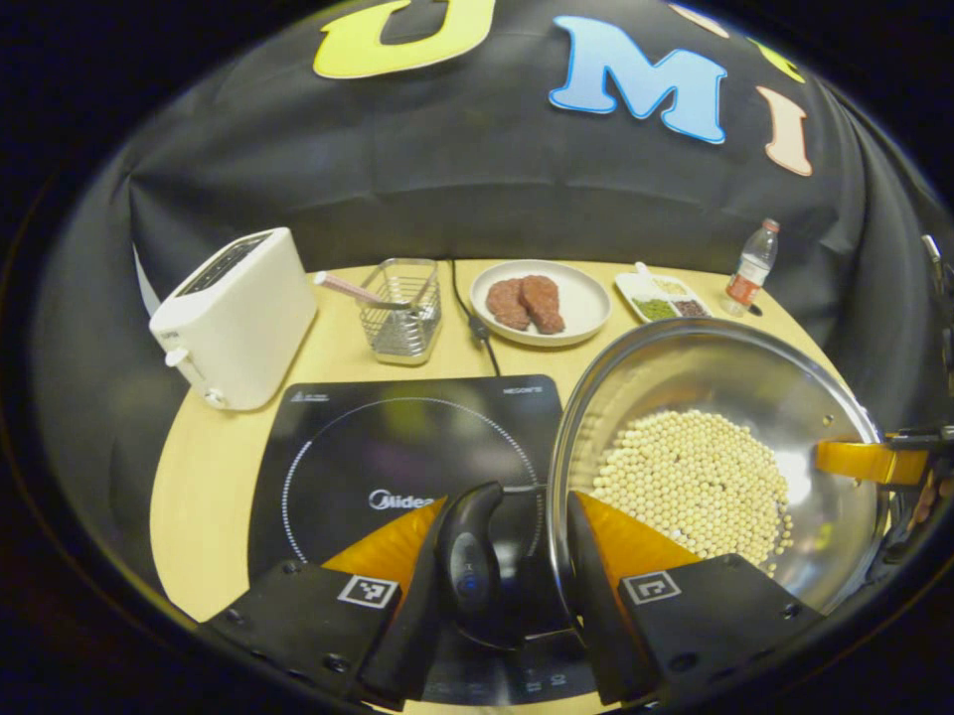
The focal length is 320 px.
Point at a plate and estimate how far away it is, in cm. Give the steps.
Location: (581, 294)
Endpoints: (470, 294), (610, 311)
Span in the image = √((610 − 470)² + (311 − 294)²) = 141 px
True span ≈ 21.3 cm
Depth = focal length × true span / span in the image = 320 × 21.3 / 141 = 48.3 cm
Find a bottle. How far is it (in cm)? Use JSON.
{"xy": [745, 284], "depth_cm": 43.9}
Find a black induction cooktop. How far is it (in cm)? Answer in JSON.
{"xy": [379, 445], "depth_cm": 24.2}
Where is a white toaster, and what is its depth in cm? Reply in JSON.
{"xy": [233, 326], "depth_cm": 23.4}
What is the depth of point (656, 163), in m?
0.430
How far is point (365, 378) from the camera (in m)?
0.361
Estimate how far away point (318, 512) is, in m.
0.189
